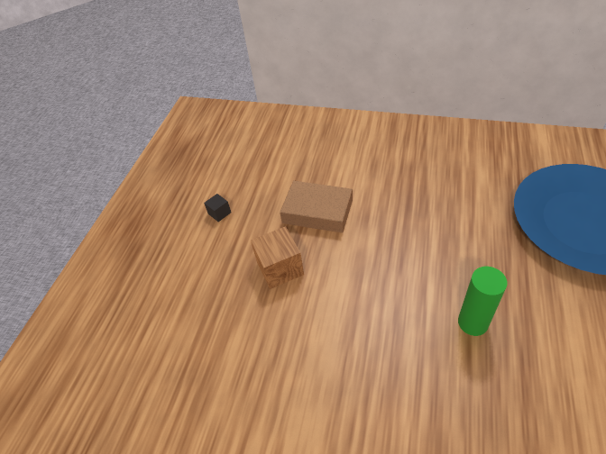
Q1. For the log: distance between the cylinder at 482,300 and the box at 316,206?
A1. about 234 mm

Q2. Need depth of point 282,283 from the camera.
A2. about 533 mm

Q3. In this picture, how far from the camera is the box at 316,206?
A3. about 575 mm

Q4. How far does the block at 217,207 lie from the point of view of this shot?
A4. about 591 mm

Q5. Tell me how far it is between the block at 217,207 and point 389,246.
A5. about 219 mm

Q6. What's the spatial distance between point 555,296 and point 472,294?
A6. about 132 mm

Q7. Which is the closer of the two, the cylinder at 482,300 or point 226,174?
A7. the cylinder at 482,300

